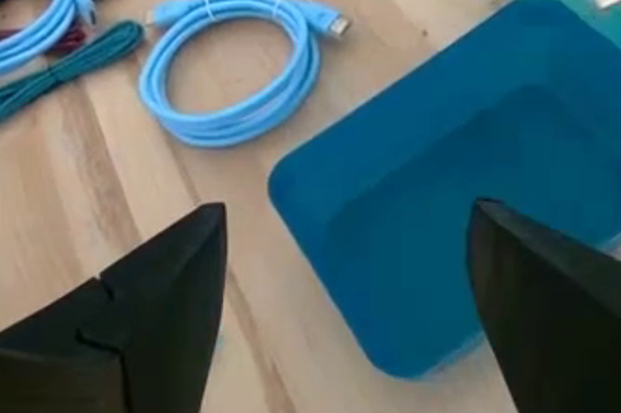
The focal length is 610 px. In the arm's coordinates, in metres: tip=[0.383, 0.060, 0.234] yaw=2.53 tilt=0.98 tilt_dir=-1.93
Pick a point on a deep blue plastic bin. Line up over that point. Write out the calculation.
Deep blue plastic bin: pixel (532, 123)
Where the gripper would land: (473, 402)
Error right in the picture ≈ 0.059 m
Error up in the picture ≈ 0.149 m
Picture right, in the arm's axes = (cos(yaw), sin(yaw)) = (cos(2.53), sin(2.53)) = (-0.819, 0.574)
Picture up, in the arm's axes = (-sin(yaw), cos(yaw)) = (-0.574, -0.819)
Move = error right * picture right + error up * picture up = 0.059 * (-0.819, 0.574) + 0.149 * (-0.574, -0.819) = (-0.134, -0.088) m
Goal = tip + move = (0.383, 0.060) + (-0.134, -0.088) = (0.249, -0.028) m
Length of the move = sqrt((-0.134)^2 + (-0.088)^2) = 0.160 m
Lined up to begin with (within 0.02 m)? 0.160 >= 0.02, so no
